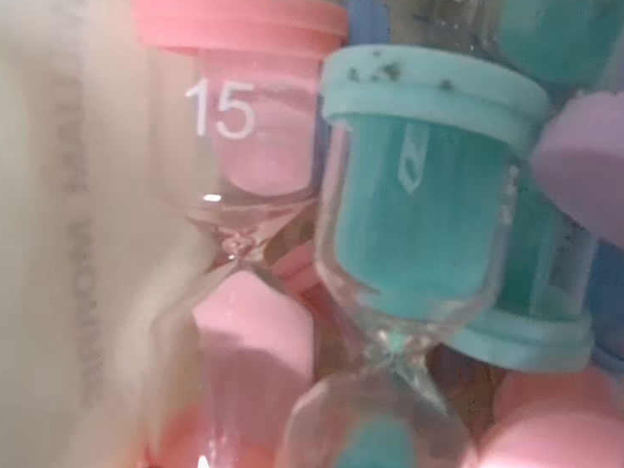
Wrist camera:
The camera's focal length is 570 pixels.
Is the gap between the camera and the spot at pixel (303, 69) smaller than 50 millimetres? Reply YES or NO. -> NO
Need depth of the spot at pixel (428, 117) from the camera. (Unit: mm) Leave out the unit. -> 95
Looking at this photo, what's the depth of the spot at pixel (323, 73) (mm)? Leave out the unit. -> 107
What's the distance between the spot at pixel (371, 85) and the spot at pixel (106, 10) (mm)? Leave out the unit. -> 58
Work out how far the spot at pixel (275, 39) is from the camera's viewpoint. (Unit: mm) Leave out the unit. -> 106
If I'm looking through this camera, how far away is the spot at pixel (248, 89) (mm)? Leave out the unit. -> 110
